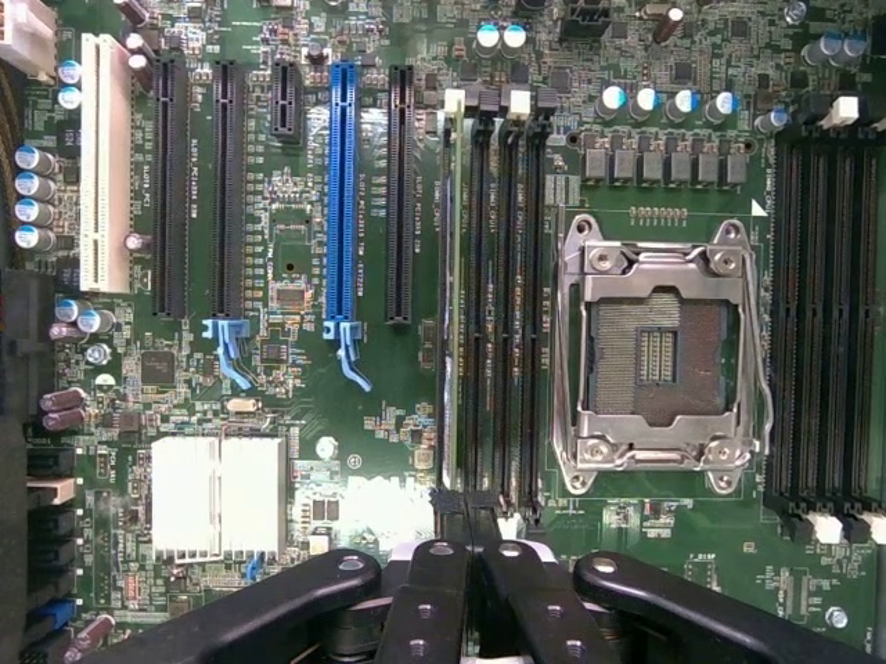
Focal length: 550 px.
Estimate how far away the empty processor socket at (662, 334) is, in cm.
20.4
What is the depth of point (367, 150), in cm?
20.0
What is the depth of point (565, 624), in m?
0.080
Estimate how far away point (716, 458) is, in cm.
20.2
